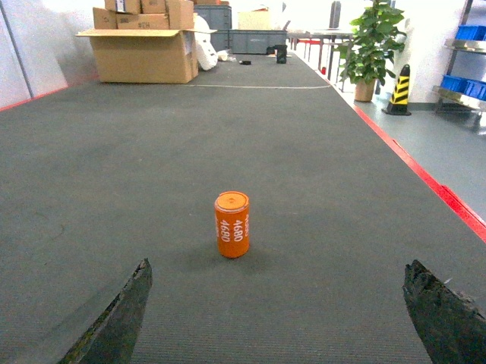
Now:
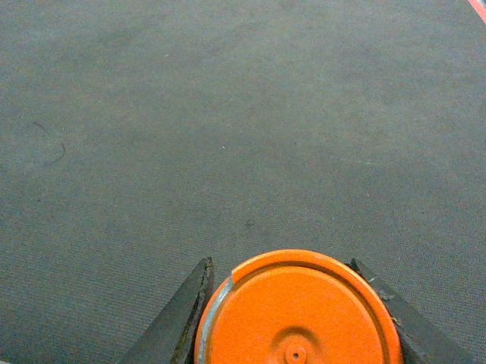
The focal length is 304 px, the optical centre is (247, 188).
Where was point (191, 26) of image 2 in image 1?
[157, 140]
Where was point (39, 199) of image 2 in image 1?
[46, 263]
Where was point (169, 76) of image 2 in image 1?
[143, 173]
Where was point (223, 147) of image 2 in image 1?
[190, 214]
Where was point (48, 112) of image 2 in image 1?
[47, 205]
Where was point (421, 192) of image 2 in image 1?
[333, 226]
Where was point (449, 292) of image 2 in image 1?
[355, 281]
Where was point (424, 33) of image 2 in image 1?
[328, 132]
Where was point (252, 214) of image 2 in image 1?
[215, 252]
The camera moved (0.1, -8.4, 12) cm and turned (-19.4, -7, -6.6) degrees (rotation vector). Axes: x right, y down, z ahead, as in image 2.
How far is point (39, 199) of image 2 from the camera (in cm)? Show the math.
In image 1: (46, 263)
Lens distortion: small
Without the rotation = (46, 263) rotated by (19.4, 7, 6.6) degrees = (97, 137)
Disparity in y = 137 − 199 = -62 px
Pixels from centre = 137 − 188 = -51 px
Depth = (focal length × move down − pixels from centre × move ahead) / disparity = (304 × (-8.4) − (-51) × 12) / (-62) = (-2553.6 − (-612)) / (-62) = -1941.6 / (-62) = 31.3 cm
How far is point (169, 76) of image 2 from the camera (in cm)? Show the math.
In image 1: (143, 173)
Lens distortion: small
Without the rotation = (143, 173) rotated by (19.4, 7, 6.6) degrees = (185, 56)
Disparity in y = 56 − 76 = -20 px
Pixels from centre = 56 − 188 = -132 px
Depth = (focal length × move down − pixels from centre × move ahead) / disparity = (304 × (-8.4) − (-132) × 12) / (-20) = (-2553.6 − (-1584)) / (-20) = -969.6 / (-20) = 48.5 cm
